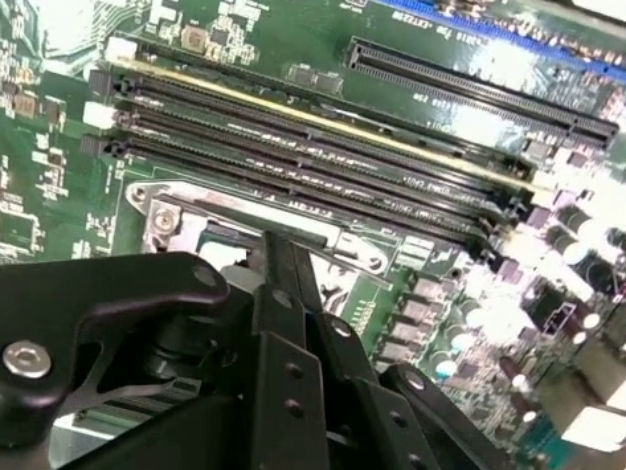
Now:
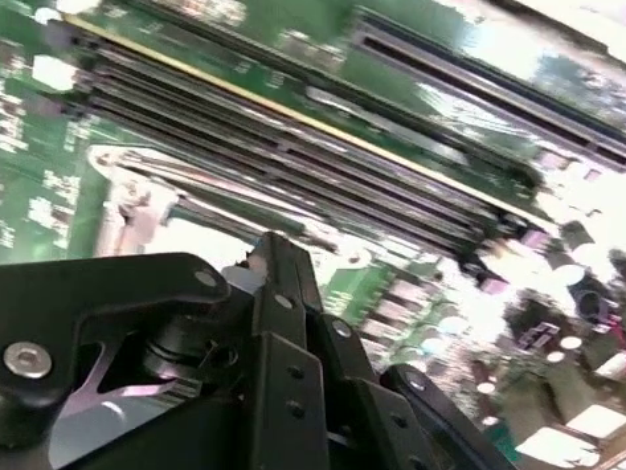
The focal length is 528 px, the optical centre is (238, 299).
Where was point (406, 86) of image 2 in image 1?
[401, 98]
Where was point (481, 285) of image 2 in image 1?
[495, 274]
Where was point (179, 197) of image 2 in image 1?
[209, 223]
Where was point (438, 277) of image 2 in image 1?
[454, 274]
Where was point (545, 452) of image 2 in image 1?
[591, 436]
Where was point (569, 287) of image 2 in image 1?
[578, 265]
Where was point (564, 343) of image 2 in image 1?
[584, 323]
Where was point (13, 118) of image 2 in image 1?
[57, 168]
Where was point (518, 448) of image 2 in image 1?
[563, 436]
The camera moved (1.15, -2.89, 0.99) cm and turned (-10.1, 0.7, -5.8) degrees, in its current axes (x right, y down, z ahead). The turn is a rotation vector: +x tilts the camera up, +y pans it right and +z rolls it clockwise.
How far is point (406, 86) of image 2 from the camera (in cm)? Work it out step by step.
Same point in image 1: (401, 98)
Lens distortion: small
With the camera's turn undone = (401, 98) rotated by (10.1, -0.7, 5.8) degrees = (434, 3)
Shift in y = 3 - 86 = -83 px
Pixels from centre = 3 - 299 = -296 px
Depth = (focal length * move down - pixels from centre * move ahead) / shift = (528 * (-2.89) - (-296) * 0.99) / (-83) = (-1525.92 - (-293.04)) / (-83) = -1232.88 / (-83) = 14.9 cm
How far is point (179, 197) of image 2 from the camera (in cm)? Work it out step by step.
Same point in image 1: (209, 223)
Lens distortion: small
With the camera's turn undone = (209, 223) rotated by (10.1, -0.7, 5.8) degrees = (214, 121)
Shift in y = 121 - 197 = -76 px
Pixels from centre = 121 - 299 = -178 px
Depth = (focal length * move down - pixels from centre * move ahead) / shift = (528 * (-2.89) - (-178) * 0.99) / (-76) = (-1525.92 - (-176.22)) / (-76) = -1349.7 / (-76) = 17.8 cm
